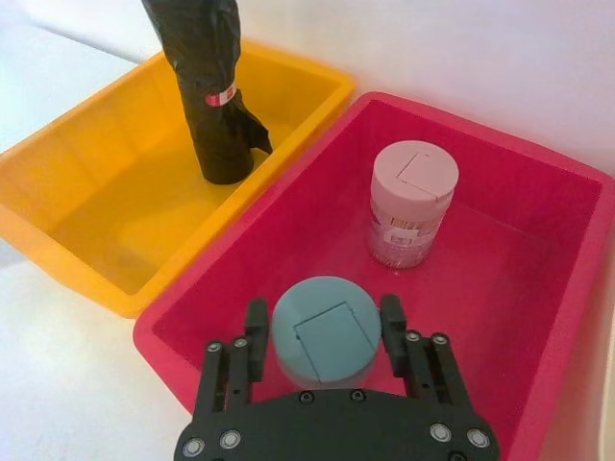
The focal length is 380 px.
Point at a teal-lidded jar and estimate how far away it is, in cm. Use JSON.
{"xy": [322, 335], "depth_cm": 16.1}
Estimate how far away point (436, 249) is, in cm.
28.5
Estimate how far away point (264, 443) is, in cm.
9.7
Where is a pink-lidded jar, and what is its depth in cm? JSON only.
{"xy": [410, 202], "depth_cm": 21.4}
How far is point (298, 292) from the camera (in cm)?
17.2
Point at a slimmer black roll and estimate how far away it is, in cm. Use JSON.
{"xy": [211, 86], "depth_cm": 25.3}
